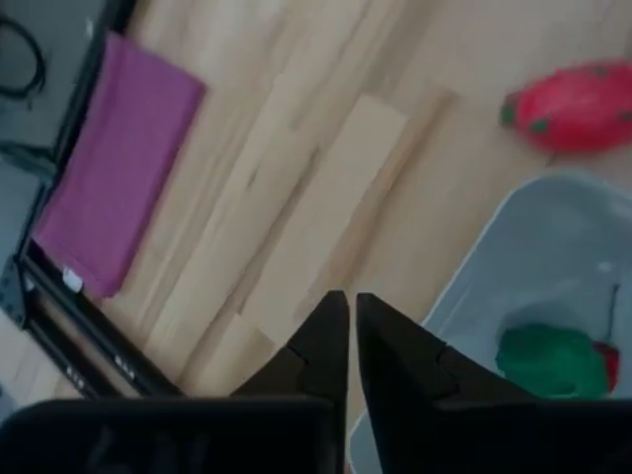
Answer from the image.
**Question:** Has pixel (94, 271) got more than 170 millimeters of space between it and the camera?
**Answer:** Yep.

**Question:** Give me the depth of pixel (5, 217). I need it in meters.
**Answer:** 1.851 meters.

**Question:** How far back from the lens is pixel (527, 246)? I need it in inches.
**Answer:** 10.7 inches.

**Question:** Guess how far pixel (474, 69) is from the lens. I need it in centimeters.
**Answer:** 28.3 centimeters.

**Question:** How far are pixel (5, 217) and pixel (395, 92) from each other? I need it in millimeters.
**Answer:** 2105 millimeters.

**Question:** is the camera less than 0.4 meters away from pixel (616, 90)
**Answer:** Yep.

